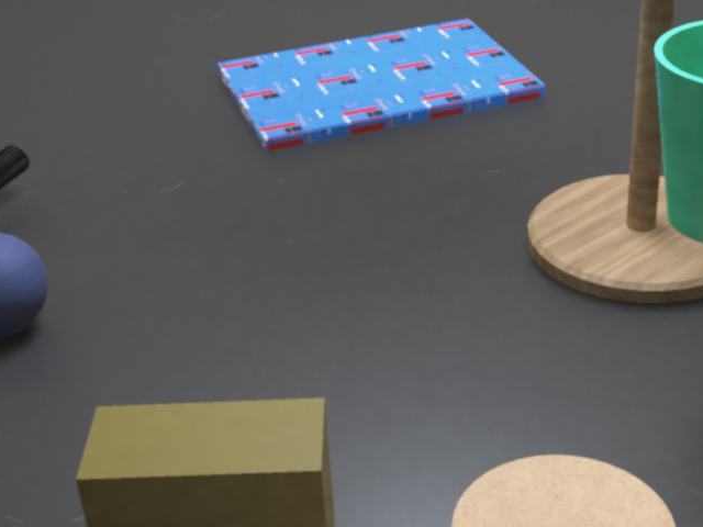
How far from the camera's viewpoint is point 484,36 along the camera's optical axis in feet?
3.250

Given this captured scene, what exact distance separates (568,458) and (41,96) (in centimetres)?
55.6

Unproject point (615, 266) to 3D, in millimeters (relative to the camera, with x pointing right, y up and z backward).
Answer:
(145, -2, -693)

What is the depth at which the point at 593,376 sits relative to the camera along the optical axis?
63.4 cm

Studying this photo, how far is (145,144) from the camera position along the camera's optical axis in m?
0.884

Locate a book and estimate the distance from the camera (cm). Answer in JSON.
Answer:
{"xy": [375, 83], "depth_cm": 92.6}

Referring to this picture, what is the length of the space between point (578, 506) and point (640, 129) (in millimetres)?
234

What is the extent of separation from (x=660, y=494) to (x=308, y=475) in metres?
0.172

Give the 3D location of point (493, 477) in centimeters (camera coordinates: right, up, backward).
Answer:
(6.4, -9.6, -56.9)

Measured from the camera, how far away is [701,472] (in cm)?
57.0

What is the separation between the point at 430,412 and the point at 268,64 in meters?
0.429

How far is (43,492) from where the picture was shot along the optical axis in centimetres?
58.3

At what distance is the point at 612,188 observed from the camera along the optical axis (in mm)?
766

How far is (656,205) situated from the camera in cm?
71.6

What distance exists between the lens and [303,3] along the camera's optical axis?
3.611ft
